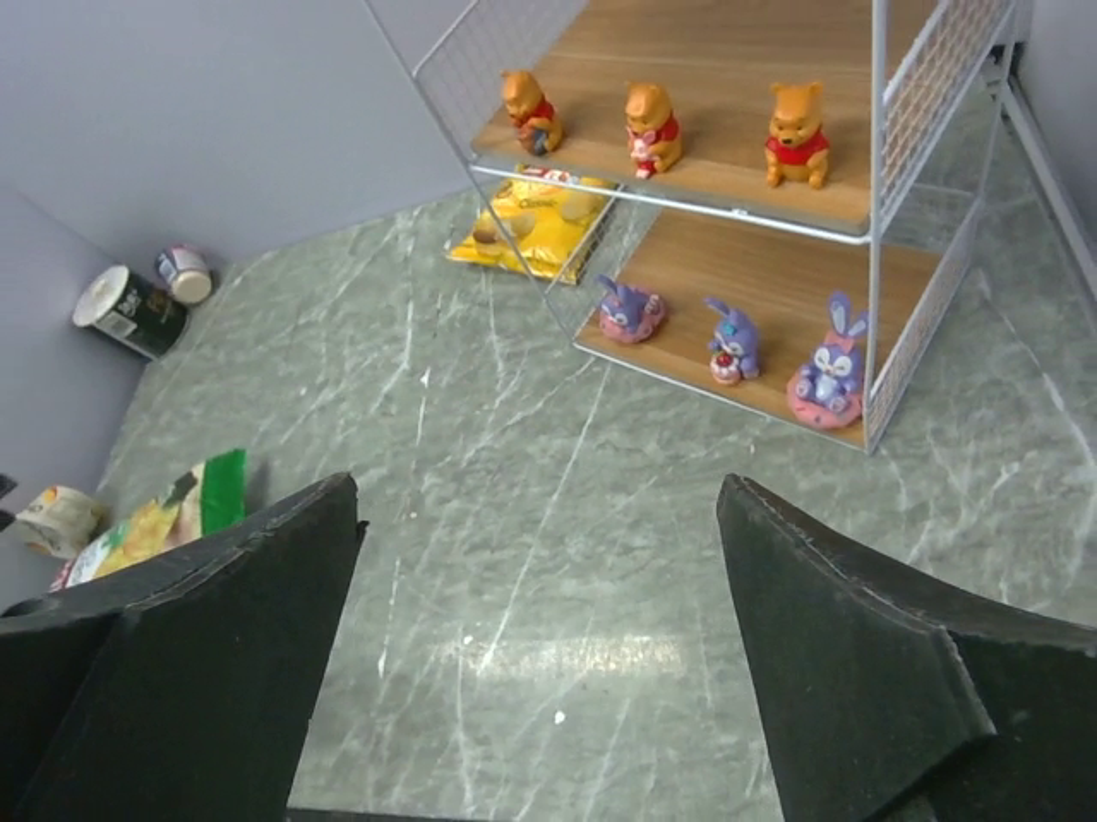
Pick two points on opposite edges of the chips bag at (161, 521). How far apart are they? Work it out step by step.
True span: about 21.8 cm
Edges: (60, 572), (244, 480)
Apparent span = sqrt((244 - 60)^2 + (572 - 480)^2) = 206 px
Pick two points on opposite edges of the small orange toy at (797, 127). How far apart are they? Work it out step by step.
True span: about 4.7 cm
Edges: (797, 86), (797, 180)
Apparent span = 180 - 86 = 94 px
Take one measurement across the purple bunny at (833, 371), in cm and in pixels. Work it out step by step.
True span: about 7.1 cm
Edges: (819, 405), (856, 318)
Apparent span = sqrt((856 - 819)^2 + (405 - 318)^2) = 95 px
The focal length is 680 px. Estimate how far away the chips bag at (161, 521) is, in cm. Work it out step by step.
Depth = focal length * true span / apparent span = 680 * 21.8 / 206 = 72.0 cm
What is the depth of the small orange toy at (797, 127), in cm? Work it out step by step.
Depth = focal length * true span / apparent span = 680 * 4.7 / 94 = 34.0 cm
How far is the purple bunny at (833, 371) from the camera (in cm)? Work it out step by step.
Depth = focal length * true span / apparent span = 680 * 7.1 / 95 = 50.8 cm
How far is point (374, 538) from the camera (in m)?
0.669
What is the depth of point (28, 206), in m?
0.903
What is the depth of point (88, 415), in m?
0.924
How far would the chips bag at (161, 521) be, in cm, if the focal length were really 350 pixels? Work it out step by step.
Depth = focal length * true span / apparent span = 350 * 21.8 / 206 = 37.0 cm
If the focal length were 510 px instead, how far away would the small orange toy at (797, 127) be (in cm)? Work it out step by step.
Depth = focal length * true span / apparent span = 510 * 4.7 / 94 = 25.5 cm
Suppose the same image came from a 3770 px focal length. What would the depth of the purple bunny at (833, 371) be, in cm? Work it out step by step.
Depth = focal length * true span / apparent span = 3770 * 7.1 / 95 = 281.8 cm
